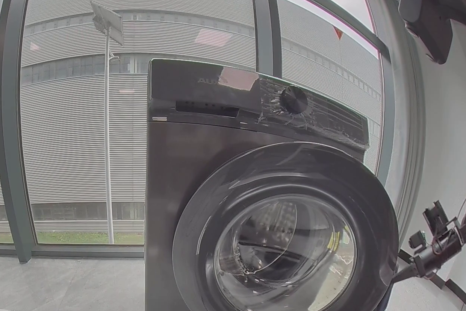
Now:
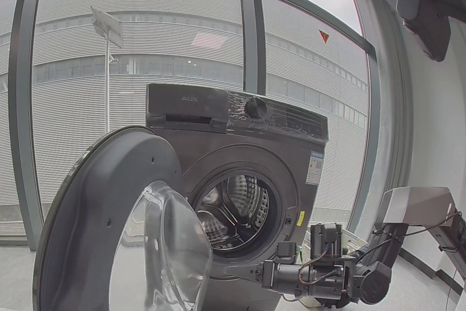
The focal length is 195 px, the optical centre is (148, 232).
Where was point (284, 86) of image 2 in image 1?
[299, 83]
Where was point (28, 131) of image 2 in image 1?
[16, 130]
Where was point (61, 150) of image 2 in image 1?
[52, 150]
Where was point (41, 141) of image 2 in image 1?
[36, 141]
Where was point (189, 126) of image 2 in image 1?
[208, 119]
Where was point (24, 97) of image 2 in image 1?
[12, 93]
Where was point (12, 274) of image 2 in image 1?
out of view
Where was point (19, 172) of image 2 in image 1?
[6, 176]
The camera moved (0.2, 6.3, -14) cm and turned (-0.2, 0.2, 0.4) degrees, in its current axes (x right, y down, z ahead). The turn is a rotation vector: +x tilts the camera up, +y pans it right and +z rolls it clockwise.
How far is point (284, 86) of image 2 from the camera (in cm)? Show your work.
Same point in image 1: (299, 83)
Lens distortion: too large to triangulate
Estimated depth ≈ 97.3 cm
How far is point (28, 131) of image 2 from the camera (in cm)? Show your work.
Same point in image 1: (16, 130)
Lens distortion: too large to triangulate
Estimated depth ≈ 105.6 cm
